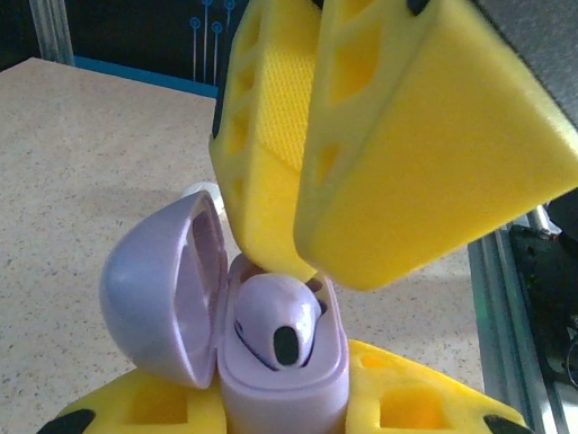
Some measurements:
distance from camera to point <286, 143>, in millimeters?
84 mm
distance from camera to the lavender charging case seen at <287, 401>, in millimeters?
59 mm
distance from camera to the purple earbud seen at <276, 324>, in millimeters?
61 mm
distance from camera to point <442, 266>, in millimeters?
455 mm
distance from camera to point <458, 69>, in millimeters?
49 mm
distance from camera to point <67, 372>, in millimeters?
316 mm
